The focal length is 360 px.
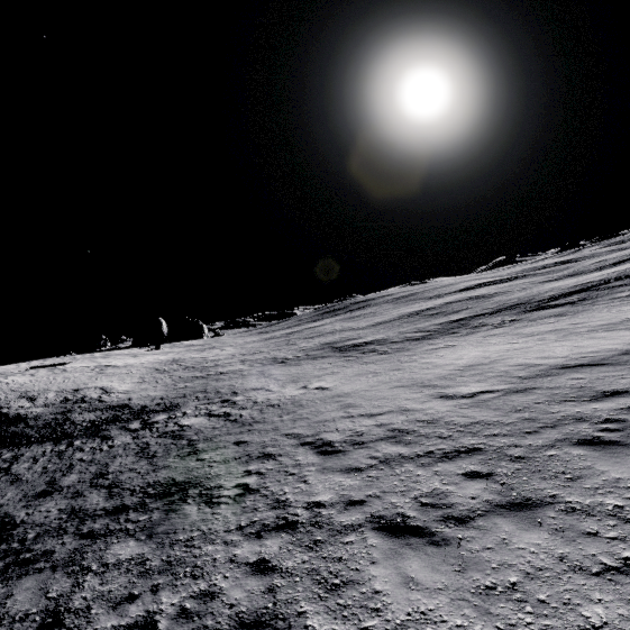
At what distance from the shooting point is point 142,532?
7984 mm

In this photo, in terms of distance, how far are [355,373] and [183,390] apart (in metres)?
13.7

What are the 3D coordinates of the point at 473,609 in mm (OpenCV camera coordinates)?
(1759, 3301, 4065)

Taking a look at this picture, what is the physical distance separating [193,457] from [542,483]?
10.3m

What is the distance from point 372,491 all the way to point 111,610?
483cm

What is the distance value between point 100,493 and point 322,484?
805cm

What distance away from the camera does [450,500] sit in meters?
6.20

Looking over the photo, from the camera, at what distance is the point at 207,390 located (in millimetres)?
24282

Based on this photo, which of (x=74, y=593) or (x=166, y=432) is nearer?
(x=74, y=593)

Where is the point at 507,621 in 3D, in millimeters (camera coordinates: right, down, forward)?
(2006, 3230, 3832)

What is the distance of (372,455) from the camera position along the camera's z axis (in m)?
8.79

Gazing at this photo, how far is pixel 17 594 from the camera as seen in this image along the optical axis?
6.86 metres

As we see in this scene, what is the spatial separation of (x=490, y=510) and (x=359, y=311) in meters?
70.9

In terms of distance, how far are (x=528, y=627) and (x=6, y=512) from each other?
1539cm

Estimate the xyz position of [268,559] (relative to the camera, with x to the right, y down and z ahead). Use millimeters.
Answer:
(-769, 4046, 5851)

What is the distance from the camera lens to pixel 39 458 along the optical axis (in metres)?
17.1

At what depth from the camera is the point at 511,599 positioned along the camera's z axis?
13.4ft

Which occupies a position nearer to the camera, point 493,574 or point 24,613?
point 493,574

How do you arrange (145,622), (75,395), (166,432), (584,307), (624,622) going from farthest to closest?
(75,395) → (584,307) → (166,432) → (145,622) → (624,622)

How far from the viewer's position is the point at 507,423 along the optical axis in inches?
340

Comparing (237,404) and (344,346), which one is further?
(344,346)

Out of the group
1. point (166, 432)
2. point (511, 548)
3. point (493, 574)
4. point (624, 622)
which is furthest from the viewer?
point (166, 432)

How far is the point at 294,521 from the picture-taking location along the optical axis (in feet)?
22.2
